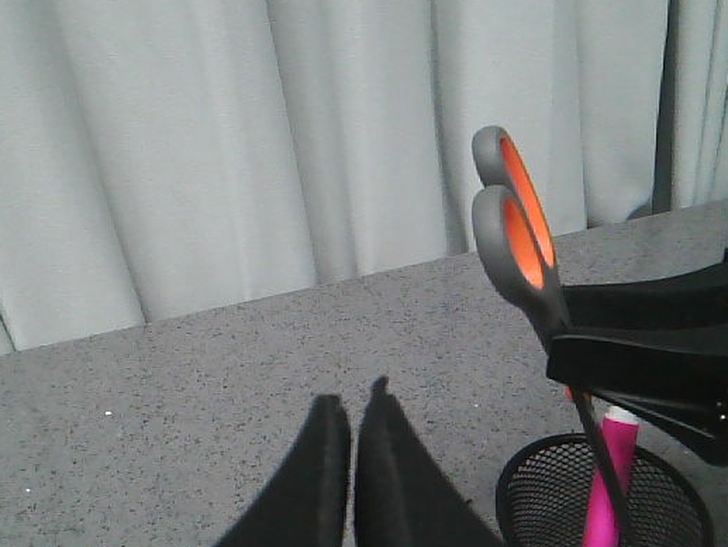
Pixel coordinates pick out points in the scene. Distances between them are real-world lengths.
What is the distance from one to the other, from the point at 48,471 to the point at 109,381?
90 millimetres

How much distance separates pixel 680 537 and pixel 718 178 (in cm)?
57.5

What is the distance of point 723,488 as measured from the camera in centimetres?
43.1

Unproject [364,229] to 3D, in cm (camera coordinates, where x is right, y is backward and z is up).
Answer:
(0.0, -64.0, 4.1)

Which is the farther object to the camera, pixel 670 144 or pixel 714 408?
pixel 670 144

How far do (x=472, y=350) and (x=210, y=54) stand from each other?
0.302 metres

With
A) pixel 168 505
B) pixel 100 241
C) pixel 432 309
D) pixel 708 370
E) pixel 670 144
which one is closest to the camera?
pixel 708 370

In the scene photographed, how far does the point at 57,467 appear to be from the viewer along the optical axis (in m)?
0.474

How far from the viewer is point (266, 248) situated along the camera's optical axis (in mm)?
610

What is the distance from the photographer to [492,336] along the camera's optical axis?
0.572 m

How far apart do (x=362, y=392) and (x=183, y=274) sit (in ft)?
0.705

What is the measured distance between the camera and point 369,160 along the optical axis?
0.599 metres

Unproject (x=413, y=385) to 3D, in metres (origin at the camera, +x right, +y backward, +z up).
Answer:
(0.037, -0.526, -0.084)

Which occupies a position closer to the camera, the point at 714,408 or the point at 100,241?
the point at 714,408

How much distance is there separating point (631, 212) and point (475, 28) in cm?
31.1

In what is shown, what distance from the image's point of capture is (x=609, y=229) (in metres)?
0.715

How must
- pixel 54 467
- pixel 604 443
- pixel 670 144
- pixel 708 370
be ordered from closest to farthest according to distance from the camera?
pixel 708 370, pixel 604 443, pixel 54 467, pixel 670 144

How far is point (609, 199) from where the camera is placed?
75.6 cm

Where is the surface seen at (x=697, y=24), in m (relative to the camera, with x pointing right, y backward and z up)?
(0.317, -0.661, 0.236)

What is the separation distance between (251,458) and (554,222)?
0.392m

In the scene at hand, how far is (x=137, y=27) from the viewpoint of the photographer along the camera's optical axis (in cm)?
51.8

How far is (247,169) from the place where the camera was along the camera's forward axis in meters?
0.558
